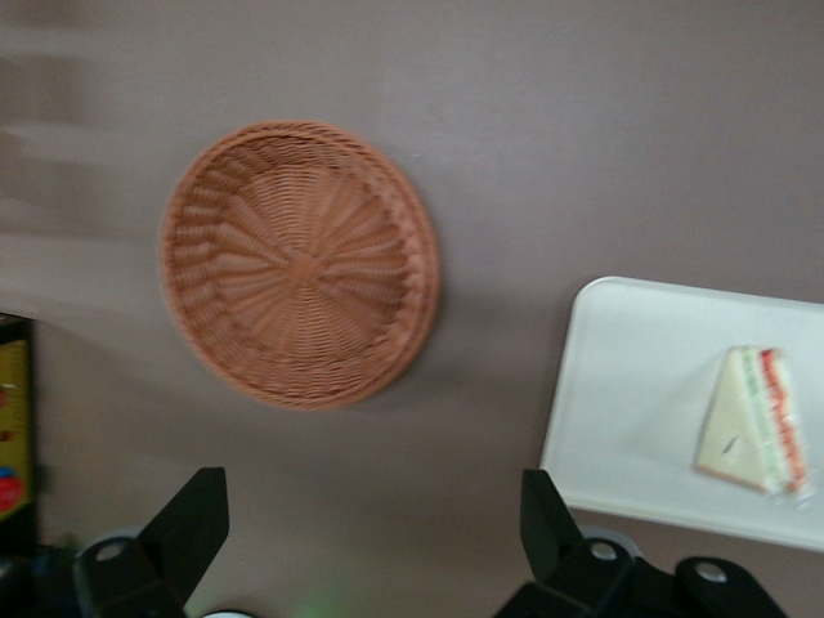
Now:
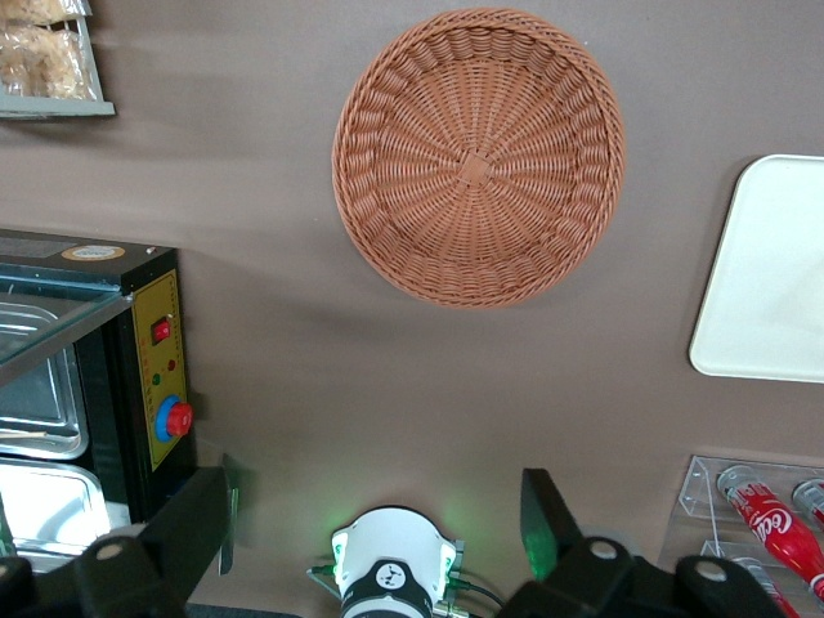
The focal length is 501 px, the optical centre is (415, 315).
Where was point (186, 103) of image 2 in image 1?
[48, 186]
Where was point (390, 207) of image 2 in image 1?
[227, 299]
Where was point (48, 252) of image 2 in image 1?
out of view
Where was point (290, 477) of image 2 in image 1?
hidden
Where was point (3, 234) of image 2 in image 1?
out of view
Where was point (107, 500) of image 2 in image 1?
out of view
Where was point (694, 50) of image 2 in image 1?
[521, 170]
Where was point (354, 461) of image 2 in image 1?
hidden
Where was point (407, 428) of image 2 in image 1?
[250, 526]
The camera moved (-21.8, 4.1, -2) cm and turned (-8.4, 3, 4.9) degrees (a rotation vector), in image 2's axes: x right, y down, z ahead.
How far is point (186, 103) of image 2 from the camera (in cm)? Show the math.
In image 1: (48, 186)
Lens distortion: small
Without the rotation = (48, 186) rotated by (8.4, -3, -4.9) degrees = (-27, 133)
Disparity in x = -27 - 186 = -213 px
Pixels from centre = -27 - 415 = -442 px
Depth = (focal length * move right - pixels from centre * move ahead) / disparity = (501 * (-21.8) - (-442) * (-2)) / (-213) = (-10921.8 - 884) / (-213) = -11805.8 / (-213) = 55.4 cm
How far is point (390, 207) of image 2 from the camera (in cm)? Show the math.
In image 1: (227, 299)
Lens distortion: small
Without the rotation = (227, 299) rotated by (8.4, -3, -4.9) degrees = (190, 241)
Disparity in x = 190 - 390 = -200 px
Pixels from centre = 190 - 415 = -225 px
Depth = (focal length * move right - pixels from centre * move ahead) / disparity = (501 * (-21.8) - (-225) * (-2)) / (-200) = (-10921.8 - 450) / (-200) = -11371.8 / (-200) = 56.9 cm
